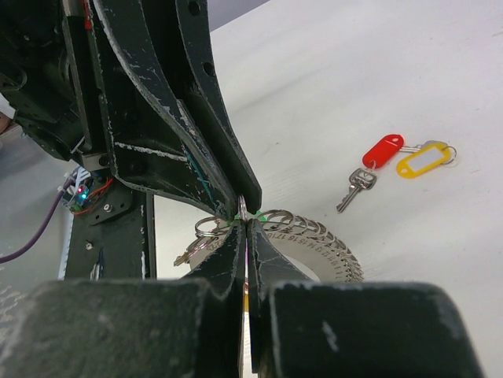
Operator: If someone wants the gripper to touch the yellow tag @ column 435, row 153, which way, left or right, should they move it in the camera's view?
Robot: right
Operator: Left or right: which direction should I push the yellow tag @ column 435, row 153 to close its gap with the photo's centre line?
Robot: left
